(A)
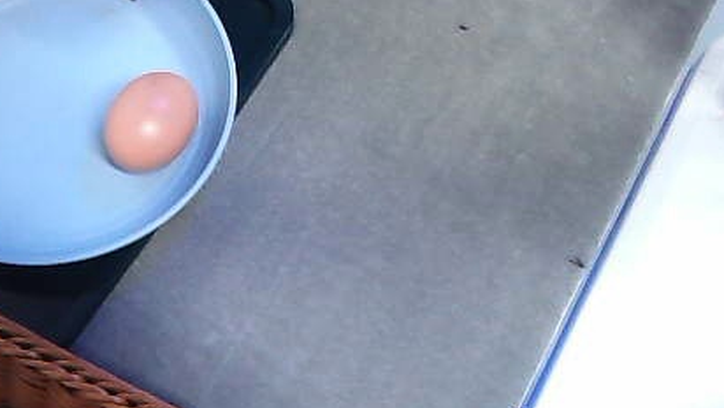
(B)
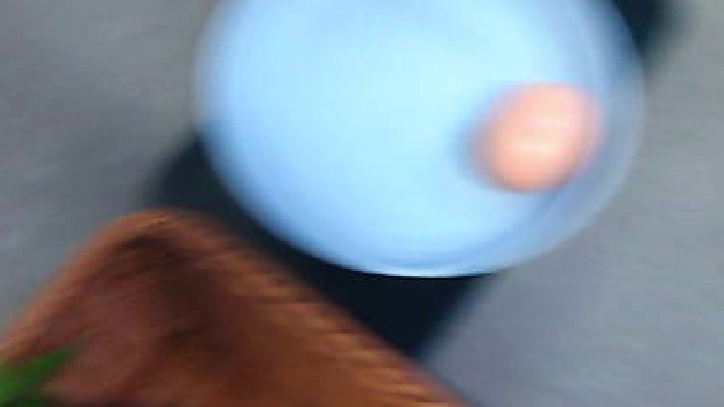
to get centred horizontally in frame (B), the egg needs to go left.
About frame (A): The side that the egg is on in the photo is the left.
